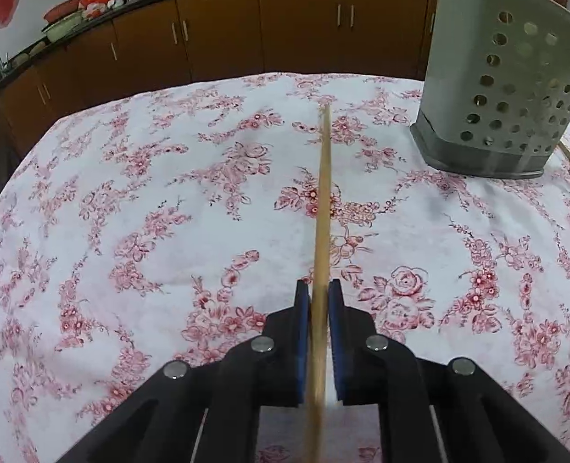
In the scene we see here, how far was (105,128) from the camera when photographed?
26.4cm

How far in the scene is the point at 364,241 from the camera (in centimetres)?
14.9

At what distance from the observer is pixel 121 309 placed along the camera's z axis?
134mm

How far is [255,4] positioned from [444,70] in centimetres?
122.0

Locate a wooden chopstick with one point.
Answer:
(323, 197)

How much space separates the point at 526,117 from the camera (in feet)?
0.42

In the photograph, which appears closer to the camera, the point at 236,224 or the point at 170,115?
the point at 236,224

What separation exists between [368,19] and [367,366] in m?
1.38

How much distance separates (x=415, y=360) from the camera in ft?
0.22

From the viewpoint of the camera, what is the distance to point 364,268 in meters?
0.14

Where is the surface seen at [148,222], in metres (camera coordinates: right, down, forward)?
(-0.090, -0.005, 0.170)

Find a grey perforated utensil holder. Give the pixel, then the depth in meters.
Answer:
[501, 92], 0.120 meters

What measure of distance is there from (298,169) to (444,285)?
0.389 ft

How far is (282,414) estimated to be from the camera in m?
0.10

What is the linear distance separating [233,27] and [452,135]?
127.9cm

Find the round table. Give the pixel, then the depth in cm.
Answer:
(134, 197), 18.7 cm

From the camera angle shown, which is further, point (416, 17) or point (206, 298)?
point (416, 17)

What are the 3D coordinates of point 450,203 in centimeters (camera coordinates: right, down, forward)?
(10.7, -1.8, 16.1)

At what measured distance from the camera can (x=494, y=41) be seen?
0.10 m

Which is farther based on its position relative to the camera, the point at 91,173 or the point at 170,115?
the point at 170,115
